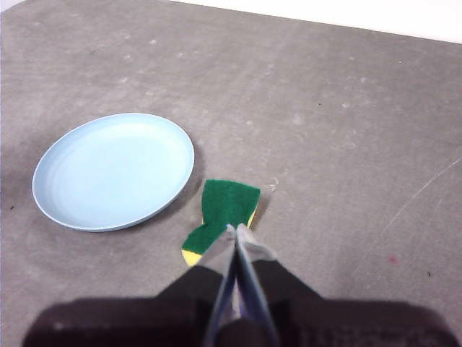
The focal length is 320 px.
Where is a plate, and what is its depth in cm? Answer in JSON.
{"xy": [114, 170], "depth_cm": 43.4}
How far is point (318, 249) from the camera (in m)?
0.360
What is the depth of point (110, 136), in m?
0.472
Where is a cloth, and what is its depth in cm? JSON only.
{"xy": [224, 208], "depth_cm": 35.7}
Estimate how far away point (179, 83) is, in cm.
57.4
